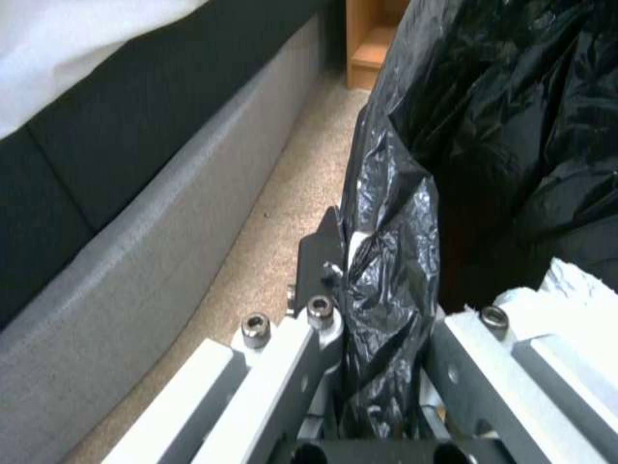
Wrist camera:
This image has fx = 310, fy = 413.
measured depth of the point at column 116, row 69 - 0.324 meters.
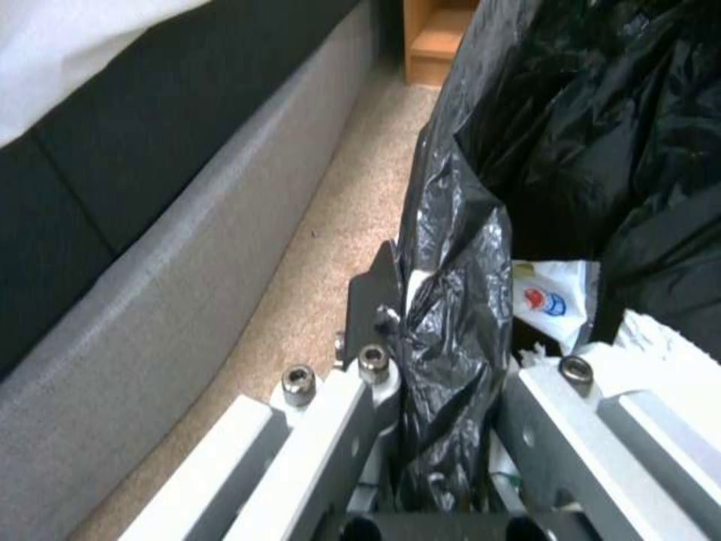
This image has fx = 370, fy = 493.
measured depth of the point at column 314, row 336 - 0.499 meters.
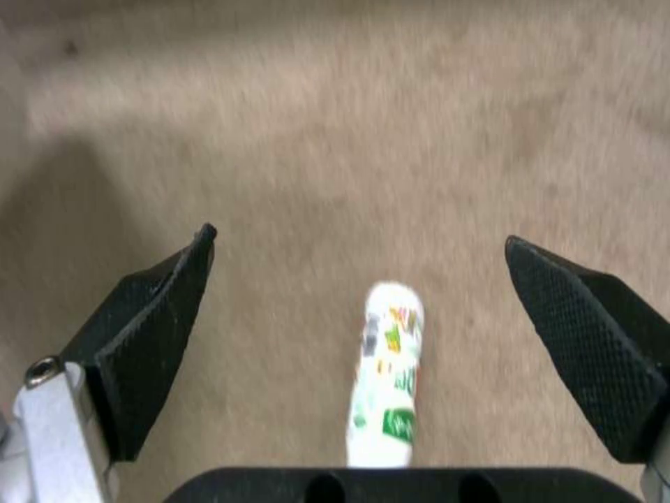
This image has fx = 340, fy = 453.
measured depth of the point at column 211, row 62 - 0.357 meters.
